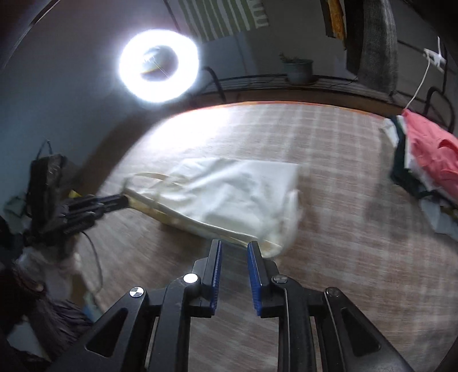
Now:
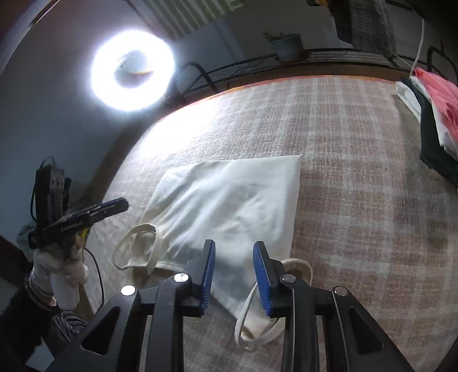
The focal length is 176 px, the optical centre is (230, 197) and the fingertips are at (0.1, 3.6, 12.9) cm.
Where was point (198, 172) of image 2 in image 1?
[217, 165]
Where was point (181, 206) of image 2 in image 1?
[199, 190]
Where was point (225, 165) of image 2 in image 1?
[241, 163]
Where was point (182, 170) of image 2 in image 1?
[203, 161]
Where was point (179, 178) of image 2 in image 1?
[201, 167]
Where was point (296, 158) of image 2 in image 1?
[296, 166]
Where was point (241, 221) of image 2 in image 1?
[248, 209]
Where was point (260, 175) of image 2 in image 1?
[268, 174]
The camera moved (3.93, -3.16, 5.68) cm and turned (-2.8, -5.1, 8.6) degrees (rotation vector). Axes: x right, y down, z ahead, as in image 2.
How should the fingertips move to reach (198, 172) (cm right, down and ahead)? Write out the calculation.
Match in image 1: (217, 165)
Lens distortion: small
With the camera's turn undone = (217, 165) rotated by (2.8, 5.1, -8.6) degrees = (227, 157)
Shift in x = 227 − 198 = 29 px
Pixels from centre = 227 − 230 = -3 px
Depth = (focal length × move right − pixels from centre × move ahead) ÷ shift = (176 × 3.93 − (-3) × 5.68) ÷ 29 = (691.68 − (-17.04)) ÷ 29 = 708.72 ÷ 29 = 24.4 cm
Right of the camera ≈ -4.6 cm
Down from the camera ≈ -3.5 cm
Offset = (right, down, depth) − fingertips = (-4.6, -3.5, 24.4) − (0.1, 3.6, 12.9) = (-4.7, -7.1, 11.5) cm
Would closing now pinch that exact spot? no
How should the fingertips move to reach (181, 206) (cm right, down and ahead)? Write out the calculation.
Match in image 1: (199, 190)
Lens distortion: small
With the camera's turn undone = (199, 190) rotated by (2.8, 5.1, -8.6) degrees = (214, 185)
Shift in x = 214 − 181 = 33 px
Pixels from centre = 214 − 230 = -16 px
Depth = (focal length × move right − pixels from centre × move ahead) ÷ shift = (176 × 3.93 − (-16) × 5.68) ÷ 33 = (691.68 − (-90.88)) ÷ 33 = 782.56 ÷ 33 = 23.7 cm
Right of the camera ≈ -6.9 cm
Down from the camera ≈ 1.3 cm
Offset = (right, down, depth) − fingertips = (-6.9, 1.3, 23.7) − (0.1, 3.6, 12.9) = (-7.0, -2.3, 10.8) cm
Would closing now pinch that exact spot? no
